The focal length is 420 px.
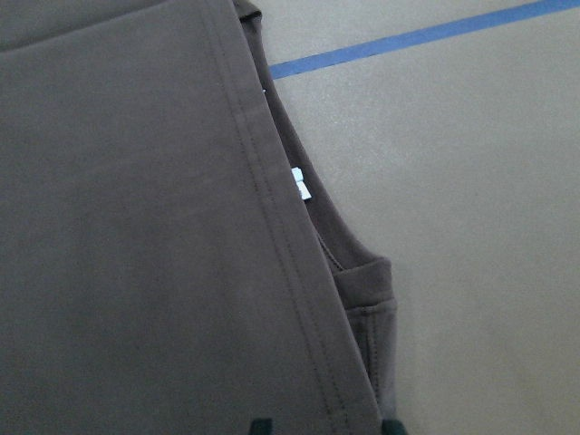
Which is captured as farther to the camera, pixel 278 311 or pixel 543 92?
pixel 543 92

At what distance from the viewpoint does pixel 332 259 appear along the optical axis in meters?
0.205

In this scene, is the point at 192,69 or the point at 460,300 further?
the point at 192,69

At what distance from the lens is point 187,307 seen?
19.9 centimetres

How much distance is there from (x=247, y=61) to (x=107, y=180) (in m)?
0.104

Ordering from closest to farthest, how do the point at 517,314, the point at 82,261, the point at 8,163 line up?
the point at 517,314
the point at 82,261
the point at 8,163

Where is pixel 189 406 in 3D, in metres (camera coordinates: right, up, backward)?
(-0.045, -0.084, -0.184)

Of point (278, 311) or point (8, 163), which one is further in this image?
point (8, 163)

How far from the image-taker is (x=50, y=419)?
18.6 centimetres

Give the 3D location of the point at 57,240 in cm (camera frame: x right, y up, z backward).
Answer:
(-12.0, -1.3, -21.5)

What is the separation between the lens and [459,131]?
222 millimetres

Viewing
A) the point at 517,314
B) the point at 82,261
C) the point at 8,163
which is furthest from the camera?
the point at 8,163

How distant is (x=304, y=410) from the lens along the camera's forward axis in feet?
0.593

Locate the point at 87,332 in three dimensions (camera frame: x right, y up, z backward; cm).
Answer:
(-9.6, -5.5, -19.8)

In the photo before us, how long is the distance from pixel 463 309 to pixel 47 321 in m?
0.196

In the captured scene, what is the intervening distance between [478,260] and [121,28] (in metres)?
0.247

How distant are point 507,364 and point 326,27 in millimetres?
205

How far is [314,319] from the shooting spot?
0.193 metres

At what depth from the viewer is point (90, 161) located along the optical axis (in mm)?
230

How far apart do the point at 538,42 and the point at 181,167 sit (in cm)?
21.3

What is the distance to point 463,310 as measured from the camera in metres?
0.191

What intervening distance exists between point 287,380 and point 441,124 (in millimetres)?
152

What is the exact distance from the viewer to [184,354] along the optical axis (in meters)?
0.192
